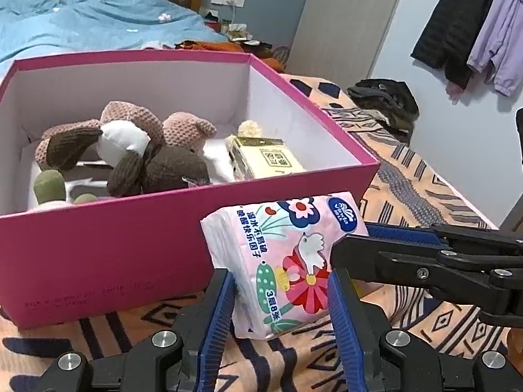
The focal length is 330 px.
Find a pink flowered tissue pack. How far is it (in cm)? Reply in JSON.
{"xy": [287, 261], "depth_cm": 12.2}
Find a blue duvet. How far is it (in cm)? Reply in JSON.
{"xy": [44, 29], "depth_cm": 86.2}
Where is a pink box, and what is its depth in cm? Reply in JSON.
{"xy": [96, 245], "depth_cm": 15.2}
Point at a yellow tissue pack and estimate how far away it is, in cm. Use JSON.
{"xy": [265, 156], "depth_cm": 27.3}
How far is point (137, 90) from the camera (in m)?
0.33
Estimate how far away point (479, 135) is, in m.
1.34
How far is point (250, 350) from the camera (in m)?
0.21
